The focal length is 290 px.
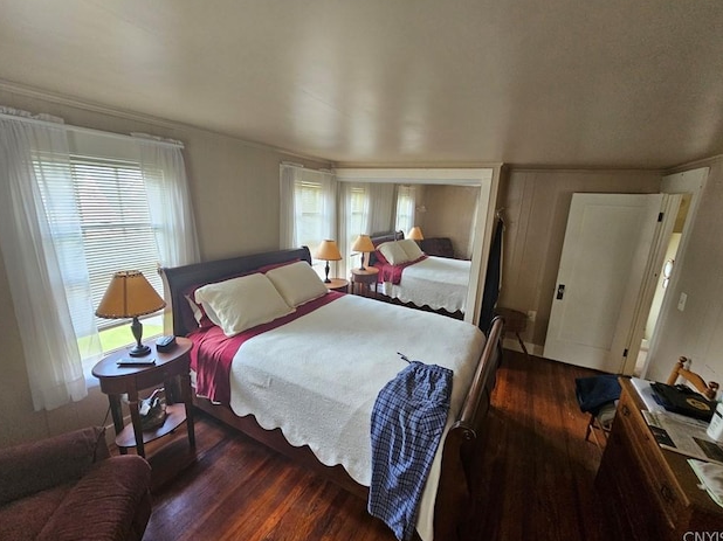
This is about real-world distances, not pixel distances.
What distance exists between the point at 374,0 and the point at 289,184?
8.85ft

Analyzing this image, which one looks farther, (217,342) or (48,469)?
(217,342)

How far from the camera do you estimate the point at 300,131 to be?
226 centimetres

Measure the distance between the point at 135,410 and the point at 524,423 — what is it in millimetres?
2814

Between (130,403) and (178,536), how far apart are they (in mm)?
730

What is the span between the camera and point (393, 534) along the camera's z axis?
61.0 inches

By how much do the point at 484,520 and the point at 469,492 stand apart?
0.40 metres

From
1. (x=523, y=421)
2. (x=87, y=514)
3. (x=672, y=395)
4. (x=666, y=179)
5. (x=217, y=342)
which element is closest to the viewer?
(x=87, y=514)

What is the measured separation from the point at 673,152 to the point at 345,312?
286cm

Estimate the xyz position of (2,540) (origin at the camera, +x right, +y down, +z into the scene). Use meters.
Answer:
(-1.28, 0.96, 1.02)

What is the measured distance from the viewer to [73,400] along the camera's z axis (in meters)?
1.79

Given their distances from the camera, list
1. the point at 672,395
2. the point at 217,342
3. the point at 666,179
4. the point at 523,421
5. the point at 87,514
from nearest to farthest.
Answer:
the point at 87,514, the point at 672,395, the point at 217,342, the point at 523,421, the point at 666,179

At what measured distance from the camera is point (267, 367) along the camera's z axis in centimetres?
185

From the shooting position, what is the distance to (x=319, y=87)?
1.33 m

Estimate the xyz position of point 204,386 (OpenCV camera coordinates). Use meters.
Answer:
(-1.12, 0.82, 2.06)

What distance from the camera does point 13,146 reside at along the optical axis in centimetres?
147

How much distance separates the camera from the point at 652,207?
2.87 meters

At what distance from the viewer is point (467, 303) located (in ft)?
11.5

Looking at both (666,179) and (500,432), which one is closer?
(500,432)

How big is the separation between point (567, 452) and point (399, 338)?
1470 millimetres

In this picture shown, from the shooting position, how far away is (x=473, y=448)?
1.52 metres

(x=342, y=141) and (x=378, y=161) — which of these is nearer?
(x=342, y=141)

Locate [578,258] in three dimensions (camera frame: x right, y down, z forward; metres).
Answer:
(2.38, -0.13, 3.23)
